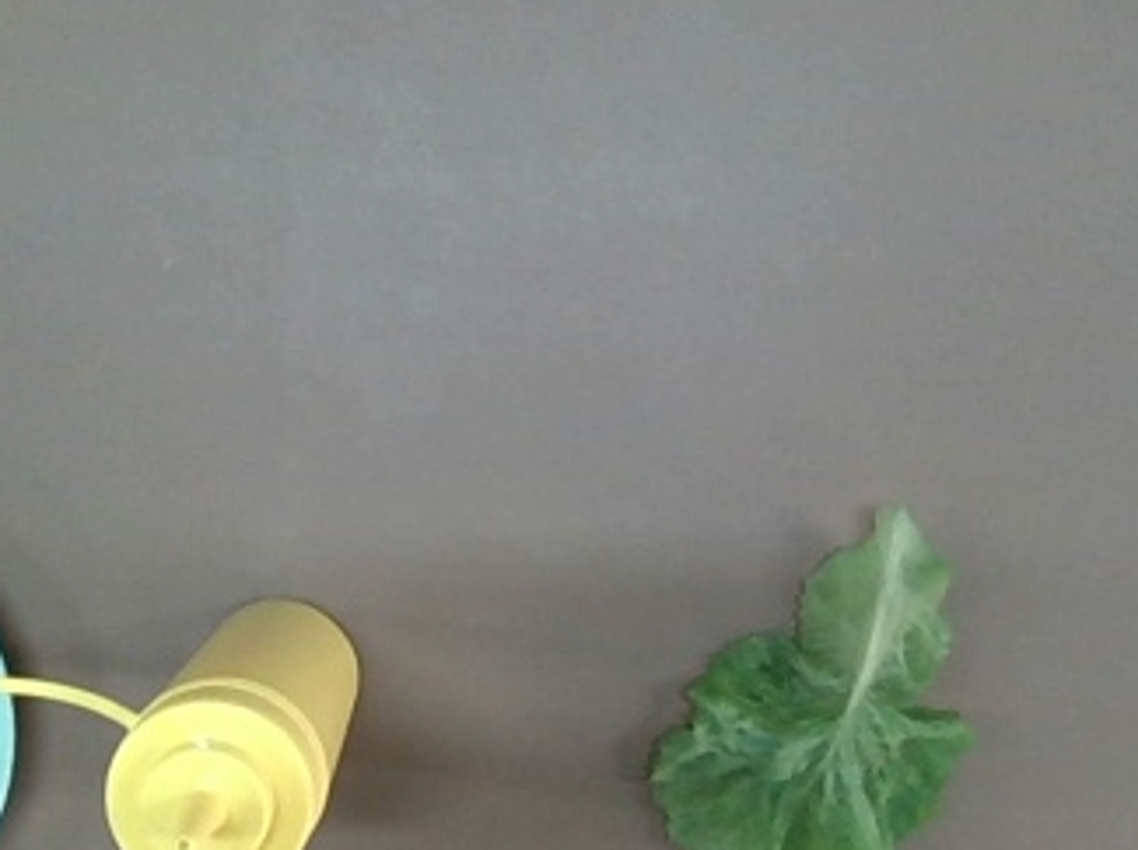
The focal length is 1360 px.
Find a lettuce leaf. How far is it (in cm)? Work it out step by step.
Location: (803, 764)
Edges: (740, 640), (939, 795)
Apparent size = sqrt((939 - 740)**2 + (795 - 640)**2) = 252 px
Real size ~ 10.5 cm
Depth = focal length * real size / apparent size = 1360 * 10.5 / 252 = 56.7 cm
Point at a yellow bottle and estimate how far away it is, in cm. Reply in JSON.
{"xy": [222, 774], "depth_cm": 39.1}
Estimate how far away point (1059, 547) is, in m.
0.55
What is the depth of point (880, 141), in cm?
52.7
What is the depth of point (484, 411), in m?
0.54
